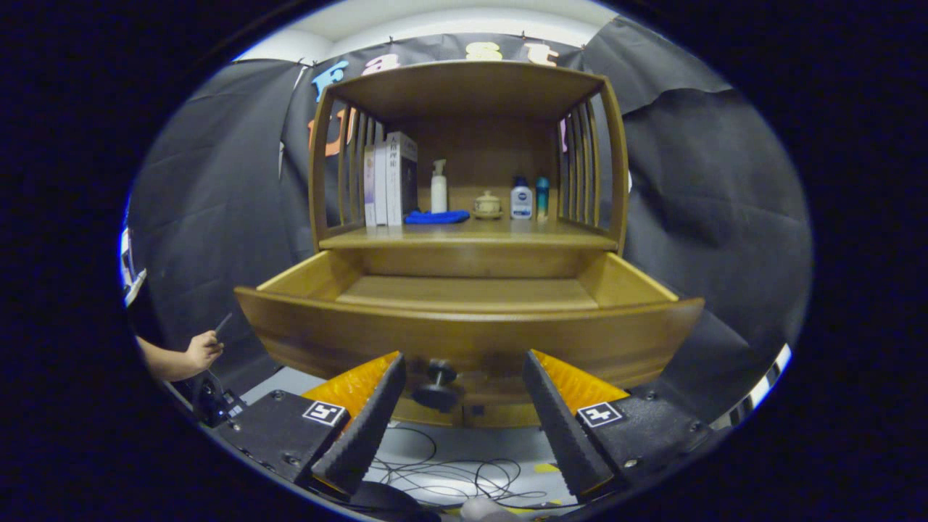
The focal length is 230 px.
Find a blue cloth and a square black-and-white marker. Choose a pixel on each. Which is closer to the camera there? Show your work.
Blue cloth: at (420, 218), depth ~ 56.3 cm
Square black-and-white marker: at (597, 414), depth ~ 6.1 cm
Compare the depths: 6.1 < 56.3
Closer: square black-and-white marker
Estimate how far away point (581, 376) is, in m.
0.101
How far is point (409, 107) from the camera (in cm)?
46.3
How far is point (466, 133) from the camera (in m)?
0.592
